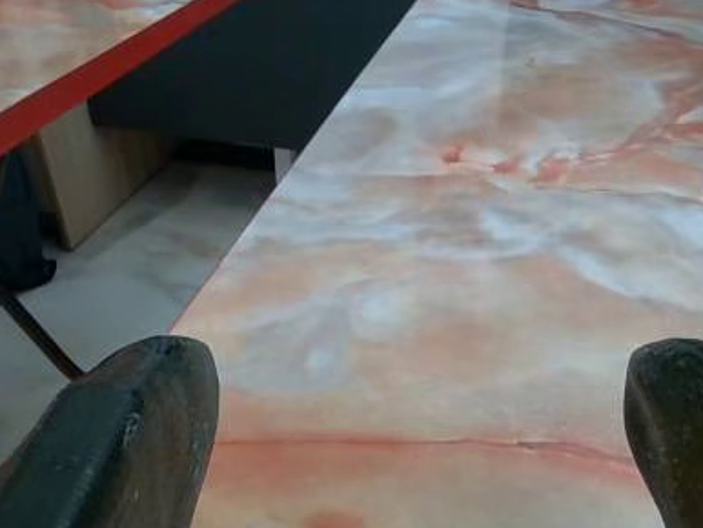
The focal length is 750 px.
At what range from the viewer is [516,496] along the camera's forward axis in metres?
0.161

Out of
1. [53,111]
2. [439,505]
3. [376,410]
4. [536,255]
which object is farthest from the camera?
[53,111]

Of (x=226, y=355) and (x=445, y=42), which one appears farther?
(x=445, y=42)

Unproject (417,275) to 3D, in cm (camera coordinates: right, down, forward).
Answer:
(2.1, 0.4, 23.6)

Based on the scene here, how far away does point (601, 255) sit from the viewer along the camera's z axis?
0.244 m

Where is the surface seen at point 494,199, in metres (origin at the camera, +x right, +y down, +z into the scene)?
(0.054, -0.024, 0.279)

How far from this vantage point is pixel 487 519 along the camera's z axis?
156 mm

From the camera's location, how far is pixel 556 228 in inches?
10.21

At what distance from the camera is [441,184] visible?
11.42 inches

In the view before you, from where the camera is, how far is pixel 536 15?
0.509 m

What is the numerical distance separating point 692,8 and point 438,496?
19.10 inches

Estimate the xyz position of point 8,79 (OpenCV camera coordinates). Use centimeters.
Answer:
(-18.3, -9.8, 39.9)

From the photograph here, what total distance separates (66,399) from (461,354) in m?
0.141

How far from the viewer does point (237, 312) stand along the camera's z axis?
0.220 meters

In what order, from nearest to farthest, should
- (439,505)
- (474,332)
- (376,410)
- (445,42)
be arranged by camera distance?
(439,505)
(376,410)
(474,332)
(445,42)

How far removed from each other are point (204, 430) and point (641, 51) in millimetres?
411

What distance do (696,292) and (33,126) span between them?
0.323m

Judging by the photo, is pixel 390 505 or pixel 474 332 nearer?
pixel 390 505

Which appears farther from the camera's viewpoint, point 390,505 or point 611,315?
point 611,315

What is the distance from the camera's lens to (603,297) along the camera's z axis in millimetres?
224

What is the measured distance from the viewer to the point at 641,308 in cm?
21.8

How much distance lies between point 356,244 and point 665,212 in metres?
0.116

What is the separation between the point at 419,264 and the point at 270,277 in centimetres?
4.9
